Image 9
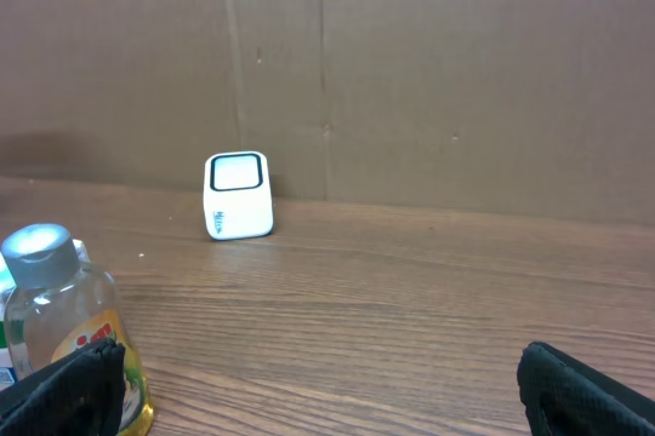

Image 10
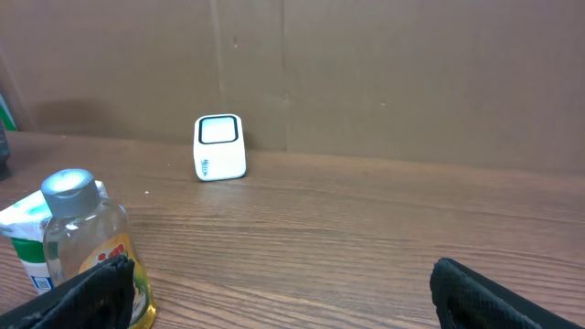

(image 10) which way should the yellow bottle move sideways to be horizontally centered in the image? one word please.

right

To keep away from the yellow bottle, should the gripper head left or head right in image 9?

right

